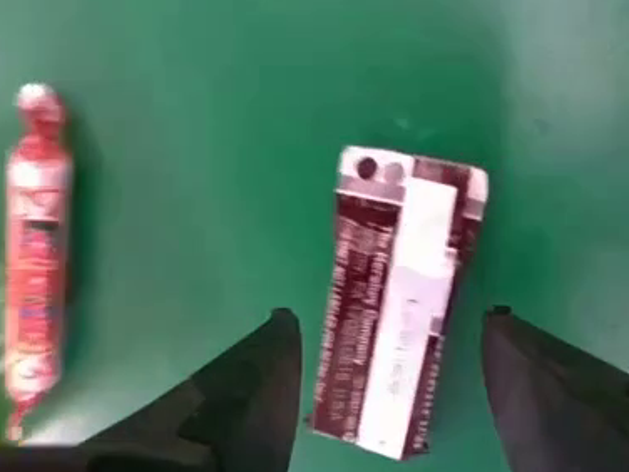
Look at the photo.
The range from the camera to the spot at pixel [37, 131] is 126mm.
From the look of it, the pink-red candy near [39, 282] is 133mm from the camera.
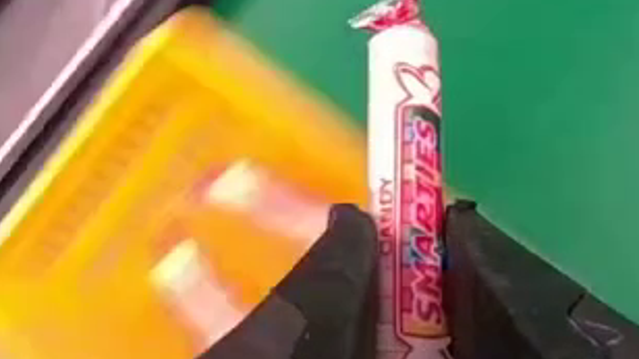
The range from the camera to the white-and-pink candy roll near [403, 144] is 106mm.
From the look of it, the spot at pixel [264, 169] is 246mm from the camera.
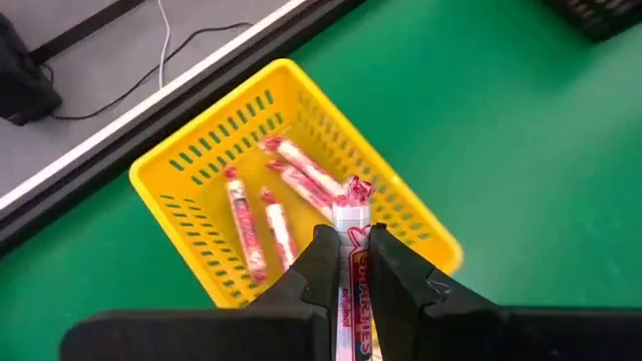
The range from the camera to the yellow bucket near [186, 164] is 198mm.
From the look of it, the spot at pixel [73, 205] is 231mm from the camera.
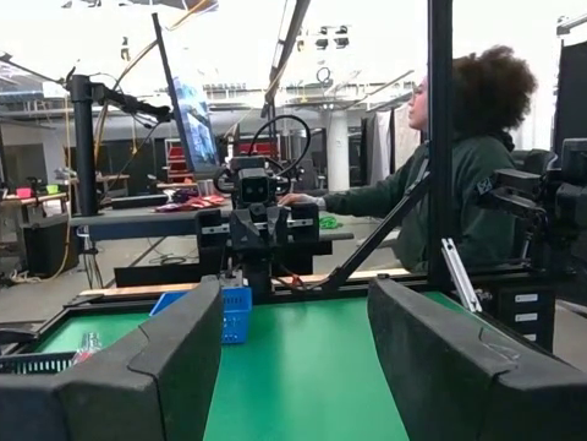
The range from the camera to the spot at pixel [489, 241] is 859mm.
From the look of it, the spot at pixel [368, 129] is 5334mm from the camera.
